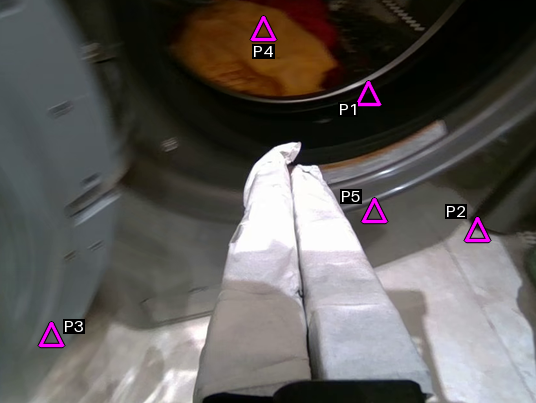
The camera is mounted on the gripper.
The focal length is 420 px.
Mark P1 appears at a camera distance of 53.4cm.
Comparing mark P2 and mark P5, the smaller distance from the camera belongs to mark P5.
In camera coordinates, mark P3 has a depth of 32.3cm.
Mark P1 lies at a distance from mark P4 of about 20.4cm.
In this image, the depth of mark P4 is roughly 62.7cm.
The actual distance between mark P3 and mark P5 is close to 42.9cm.
